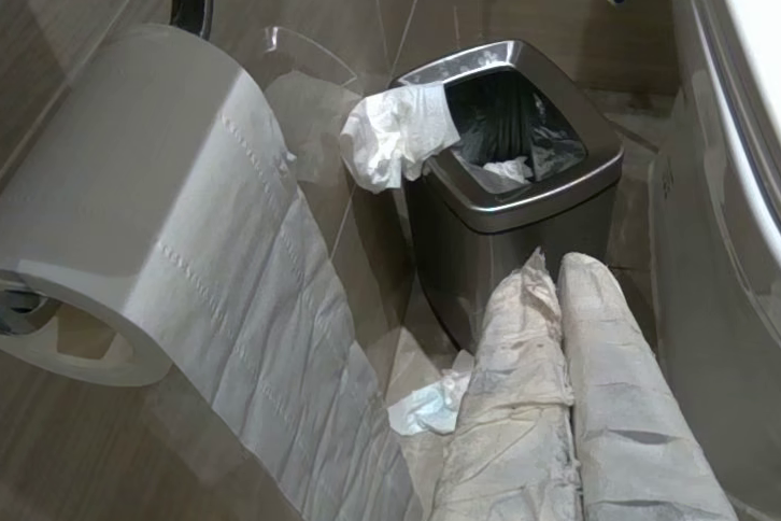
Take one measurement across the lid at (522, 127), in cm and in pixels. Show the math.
True span ~ 18.0 cm
Opposite edges: (431, 158), (592, 105)
Apparent span = sqrt((592 - 431)**2 + (158 - 105)**2) = 169 px
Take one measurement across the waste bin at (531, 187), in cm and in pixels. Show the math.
True span ~ 23.2 cm
Opposite edges: (406, 208), (620, 173)
Apparent span = sqrt((620 - 406)**2 + (208 - 173)**2) = 217 px
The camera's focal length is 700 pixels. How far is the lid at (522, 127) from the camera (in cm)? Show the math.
Depth = focal length * true span / apparent span = 700 * 18.0 / 169 = 74.6 cm
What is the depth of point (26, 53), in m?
0.264
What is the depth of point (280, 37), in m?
0.478
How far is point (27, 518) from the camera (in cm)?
29.4
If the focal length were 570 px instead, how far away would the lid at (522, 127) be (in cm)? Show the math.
Depth = focal length * true span / apparent span = 570 * 18.0 / 169 = 60.7 cm
